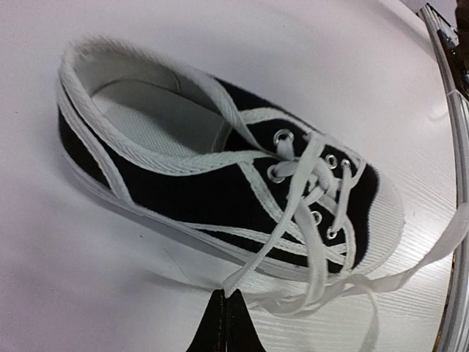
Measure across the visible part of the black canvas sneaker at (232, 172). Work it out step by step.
Real size ≈ 7.3 cm
Edge pixels: (195, 236), (272, 105)
Size in the image = √((272 − 195)² + (236 − 105)²) = 152 px
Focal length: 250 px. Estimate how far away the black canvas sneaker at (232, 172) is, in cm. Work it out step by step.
Depth = focal length × real size / size in the image = 250 × 7.3 / 152 = 12.0 cm
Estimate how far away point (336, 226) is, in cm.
13.0
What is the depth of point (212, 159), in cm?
9.8
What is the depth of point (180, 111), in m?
0.134
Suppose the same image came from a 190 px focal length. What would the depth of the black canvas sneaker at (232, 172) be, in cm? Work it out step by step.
Depth = focal length × real size / size in the image = 190 × 7.3 / 152 = 9.1 cm
